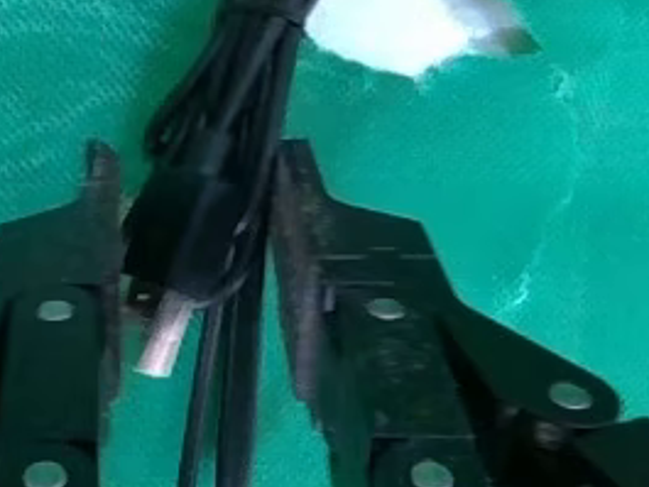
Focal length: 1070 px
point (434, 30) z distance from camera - 19.4 cm
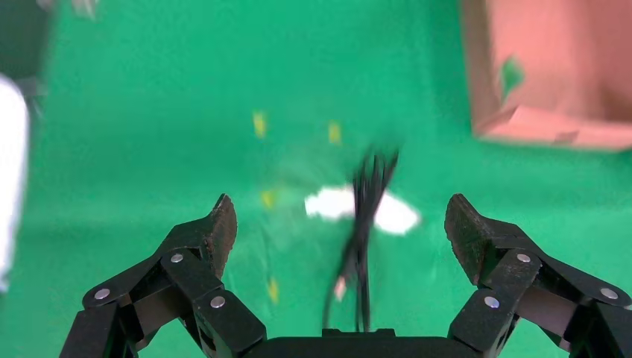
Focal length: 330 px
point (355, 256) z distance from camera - 27.8 cm
